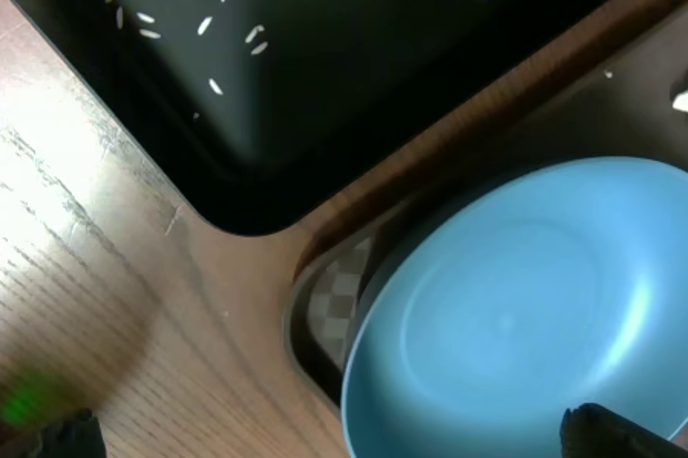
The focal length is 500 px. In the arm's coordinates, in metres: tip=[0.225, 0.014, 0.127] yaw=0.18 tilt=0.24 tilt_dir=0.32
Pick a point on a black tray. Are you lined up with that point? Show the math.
Black tray: at (385, 49)
Where the gripper would land: (265, 240)
Error right in the image ~ 0.054 m
Error up in the image ~ 0.064 m
Image right, in the arm's axes = (cos(yaw), sin(yaw)) = (cos(0.18), sin(0.18)) = (0.984, 0.179)
Image up, in the arm's axes = (-sin(yaw), cos(yaw)) = (-0.179, 0.984)
Move = error right * image right + error up * image up = 0.054 * (0.984, 0.179) + 0.064 * (-0.179, 0.984) = (0.042, 0.073) m
Target = tip + move = (0.225, 0.014) + (0.042, 0.073) = (0.267, 0.087) m
Distance to move = sqrt(0.042**2 + 0.073**2) = 0.084 m
Lined up (within 0.02 m)? 0.084 >= 0.02, so no
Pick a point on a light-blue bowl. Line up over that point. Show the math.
Light-blue bowl: at (560, 304)
Where the gripper would land: (265, 240)
Error right in the image ~ 0.160 m
Error up in the image ~ -0.063 m
Image right, in the arm's axes = (cos(yaw), sin(yaw)) = (cos(0.18), sin(0.18)) = (0.984, 0.179)
Image up, in the arm's axes = (-sin(yaw), cos(yaw)) = (-0.179, 0.984)
Move = error right * image right + error up * image up = 0.160 * (0.984, 0.179) + (-0.063) * (-0.179, 0.984) = (0.169, -0.033) m
Target = tip + move = (0.225, 0.014) + (0.169, -0.033) = (0.394, -0.019) m
Distance to move = sqrt(0.169**2 + (-0.033)**2) = 0.172 m
Already lined up (within 0.02 m)? 0.172 >= 0.02, so no
